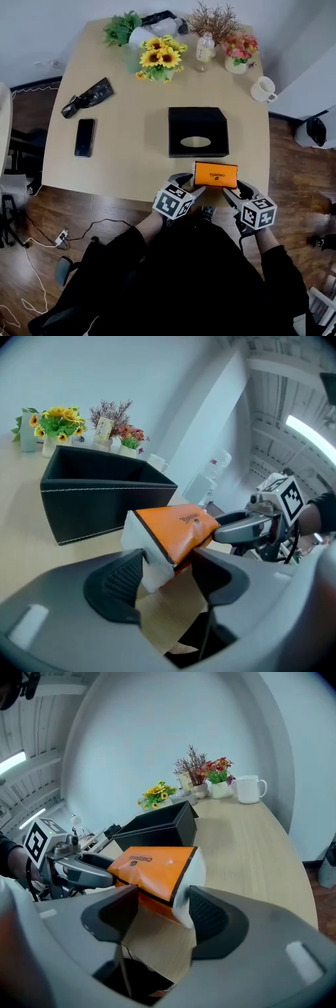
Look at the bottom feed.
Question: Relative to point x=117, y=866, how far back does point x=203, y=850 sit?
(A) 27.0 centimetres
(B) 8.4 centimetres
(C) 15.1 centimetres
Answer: (B) 8.4 centimetres

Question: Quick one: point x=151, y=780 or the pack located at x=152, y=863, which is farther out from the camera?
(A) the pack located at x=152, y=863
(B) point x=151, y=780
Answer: (B) point x=151, y=780

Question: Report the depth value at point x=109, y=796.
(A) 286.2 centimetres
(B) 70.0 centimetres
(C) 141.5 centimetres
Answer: (C) 141.5 centimetres

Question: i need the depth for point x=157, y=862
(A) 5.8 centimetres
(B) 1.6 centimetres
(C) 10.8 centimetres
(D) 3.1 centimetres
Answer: (C) 10.8 centimetres

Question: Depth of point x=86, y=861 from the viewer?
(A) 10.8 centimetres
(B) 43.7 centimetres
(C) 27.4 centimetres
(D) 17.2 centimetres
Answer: (D) 17.2 centimetres

